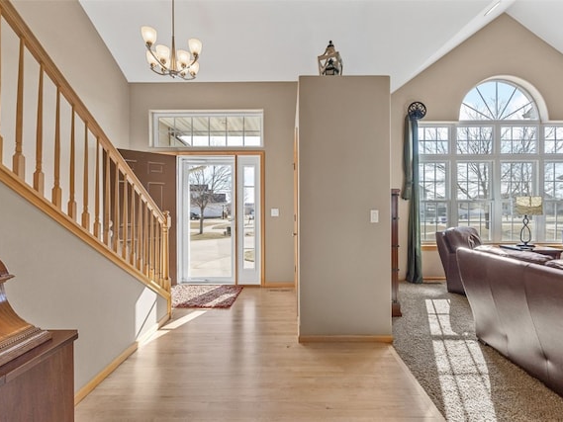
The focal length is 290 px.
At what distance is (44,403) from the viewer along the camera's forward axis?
29.8 inches

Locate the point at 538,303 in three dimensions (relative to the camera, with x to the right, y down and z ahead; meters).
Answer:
(1.53, 0.55, 1.64)

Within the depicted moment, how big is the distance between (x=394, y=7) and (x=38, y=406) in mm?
4344

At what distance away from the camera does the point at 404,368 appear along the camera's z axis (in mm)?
2028

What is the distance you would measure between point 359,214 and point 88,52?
12.9ft

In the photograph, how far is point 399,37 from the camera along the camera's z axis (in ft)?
12.0

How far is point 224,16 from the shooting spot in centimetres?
358

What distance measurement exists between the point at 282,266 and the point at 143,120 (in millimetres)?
3081

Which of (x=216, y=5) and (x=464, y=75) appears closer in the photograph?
(x=216, y=5)

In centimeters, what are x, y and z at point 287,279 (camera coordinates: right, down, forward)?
(10, 104, 437)

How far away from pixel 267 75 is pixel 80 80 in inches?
93.6

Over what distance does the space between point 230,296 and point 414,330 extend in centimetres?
224

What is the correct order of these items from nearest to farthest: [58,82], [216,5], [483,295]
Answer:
[58,82] < [483,295] < [216,5]

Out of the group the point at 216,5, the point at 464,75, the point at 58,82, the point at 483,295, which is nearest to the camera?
the point at 58,82

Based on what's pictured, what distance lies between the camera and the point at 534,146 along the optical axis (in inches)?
182

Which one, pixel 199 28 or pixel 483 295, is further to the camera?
pixel 199 28

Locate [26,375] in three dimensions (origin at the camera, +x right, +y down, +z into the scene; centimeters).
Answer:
(-61, 39, 72)

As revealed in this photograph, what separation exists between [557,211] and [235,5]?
5.86 metres

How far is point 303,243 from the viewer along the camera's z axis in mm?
2474

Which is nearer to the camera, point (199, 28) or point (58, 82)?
point (58, 82)

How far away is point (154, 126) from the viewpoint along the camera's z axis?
456 cm

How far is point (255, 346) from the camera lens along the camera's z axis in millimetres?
2424

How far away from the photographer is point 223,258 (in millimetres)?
4537
